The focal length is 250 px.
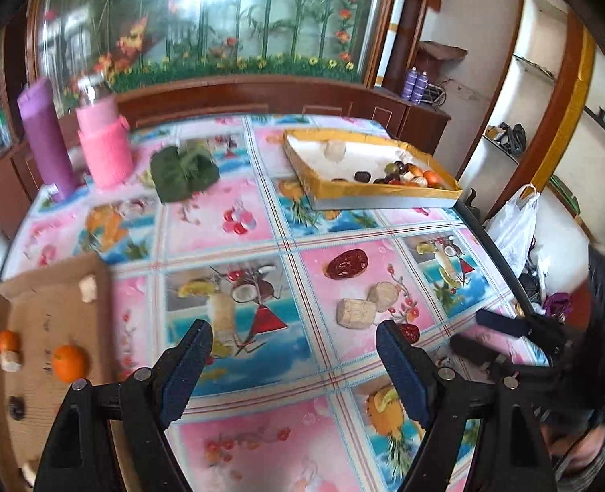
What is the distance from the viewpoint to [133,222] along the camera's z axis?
264 millimetres

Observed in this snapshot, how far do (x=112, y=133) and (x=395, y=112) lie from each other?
1.401 metres

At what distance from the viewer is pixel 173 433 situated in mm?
131

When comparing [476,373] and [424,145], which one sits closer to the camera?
[476,373]

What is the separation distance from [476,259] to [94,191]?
2.076ft

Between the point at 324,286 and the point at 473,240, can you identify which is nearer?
the point at 324,286

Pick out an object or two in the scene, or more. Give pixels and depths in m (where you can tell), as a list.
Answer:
- fruit-print tablecloth (232, 226): 0.283 m
- flat cardboard tray (51, 306)

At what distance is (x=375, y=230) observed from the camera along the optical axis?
31.8 cm

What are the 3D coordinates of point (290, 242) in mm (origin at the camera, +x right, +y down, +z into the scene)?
(-13, -4, 280)

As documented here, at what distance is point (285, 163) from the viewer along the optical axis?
395mm

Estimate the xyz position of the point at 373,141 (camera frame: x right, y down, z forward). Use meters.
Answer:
(0.148, -0.217, 0.464)

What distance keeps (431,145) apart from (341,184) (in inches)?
60.39

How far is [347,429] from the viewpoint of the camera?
0.517 feet

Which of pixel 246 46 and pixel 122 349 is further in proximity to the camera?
pixel 246 46

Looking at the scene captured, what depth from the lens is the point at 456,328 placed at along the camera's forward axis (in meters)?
0.235

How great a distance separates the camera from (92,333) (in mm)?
162

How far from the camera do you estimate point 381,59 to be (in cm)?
114.8

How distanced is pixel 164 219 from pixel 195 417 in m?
0.230
